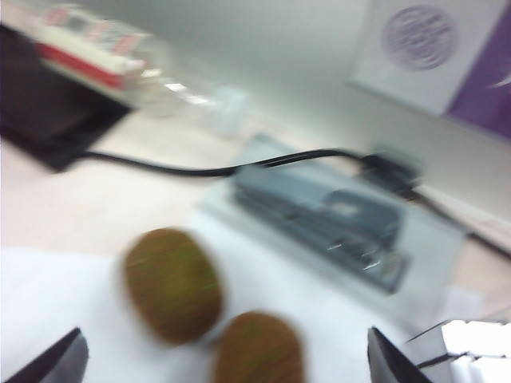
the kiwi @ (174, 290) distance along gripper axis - 3.1 inches.
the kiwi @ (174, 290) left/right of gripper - Left.
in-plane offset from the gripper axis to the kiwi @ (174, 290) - Left 1.6 inches, then down 2.8 inches.
